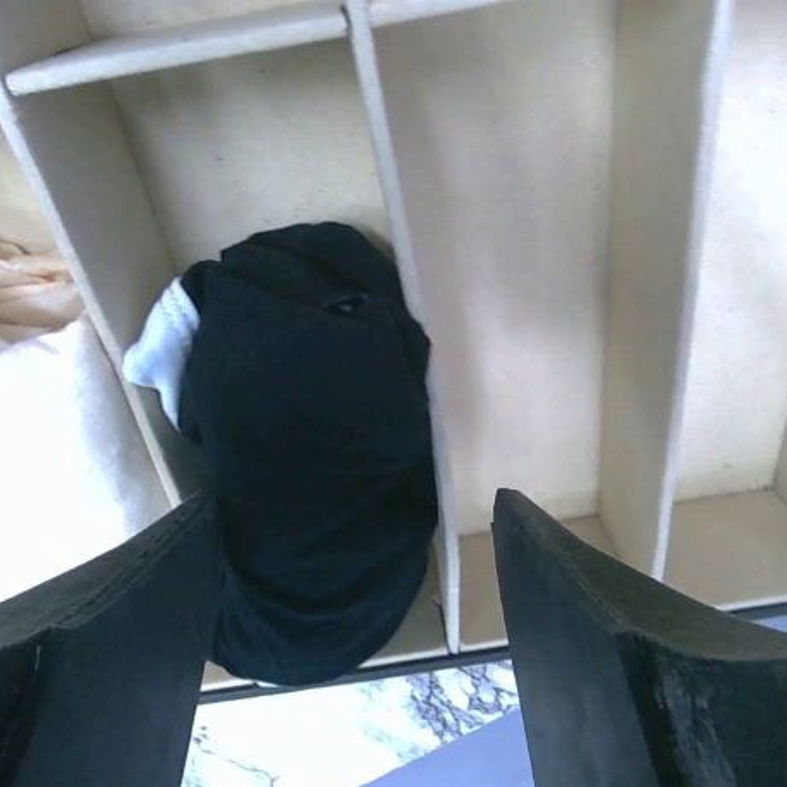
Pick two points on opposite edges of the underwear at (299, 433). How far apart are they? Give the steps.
Actual size: about 11.2 cm
Opposite edges: (242, 241), (367, 658)
Apparent size = sqrt((367 - 242)^2 + (658 - 241)^2) = 435 px
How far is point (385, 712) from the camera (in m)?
0.294
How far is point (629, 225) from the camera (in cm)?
15.7
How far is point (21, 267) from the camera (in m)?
0.157
